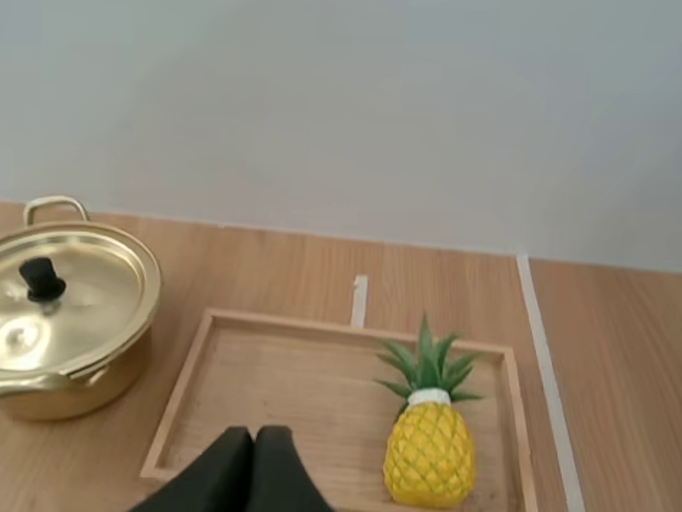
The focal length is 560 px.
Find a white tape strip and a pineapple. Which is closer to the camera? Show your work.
White tape strip: pixel (575, 494), depth ≈ 38.8 cm
Pineapple: pixel (428, 466), depth ≈ 33.2 cm
Depths: 33.2 < 38.8
Closer to the camera: pineapple
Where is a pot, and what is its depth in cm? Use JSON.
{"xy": [37, 322], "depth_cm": 38.9}
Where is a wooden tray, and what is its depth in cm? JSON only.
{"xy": [256, 369], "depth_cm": 44.8}
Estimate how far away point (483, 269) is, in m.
0.559
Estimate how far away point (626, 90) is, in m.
0.447
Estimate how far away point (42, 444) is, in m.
0.402
